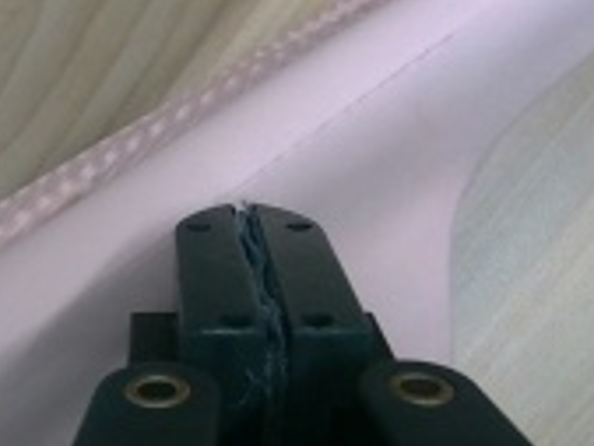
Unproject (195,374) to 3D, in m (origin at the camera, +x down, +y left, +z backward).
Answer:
(0.016, 0.011, -0.080)

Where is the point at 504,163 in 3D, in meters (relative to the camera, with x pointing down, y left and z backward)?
(-0.016, -0.058, -0.231)

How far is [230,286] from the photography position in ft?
0.313

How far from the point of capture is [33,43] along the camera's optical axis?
0.674 ft

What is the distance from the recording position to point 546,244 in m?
0.230

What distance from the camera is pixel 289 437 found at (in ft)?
0.283

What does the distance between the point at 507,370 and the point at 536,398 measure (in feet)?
0.037

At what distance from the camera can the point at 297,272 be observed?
0.099 meters

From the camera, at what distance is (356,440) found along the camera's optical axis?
0.079 meters

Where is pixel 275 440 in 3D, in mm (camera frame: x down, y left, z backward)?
(25, 3, -87)

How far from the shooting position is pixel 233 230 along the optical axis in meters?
0.123

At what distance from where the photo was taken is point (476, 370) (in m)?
0.220

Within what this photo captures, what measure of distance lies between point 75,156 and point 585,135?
147 mm

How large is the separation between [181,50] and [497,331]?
0.389 feet

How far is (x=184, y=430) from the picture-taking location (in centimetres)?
7.0

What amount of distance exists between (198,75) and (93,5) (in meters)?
0.035
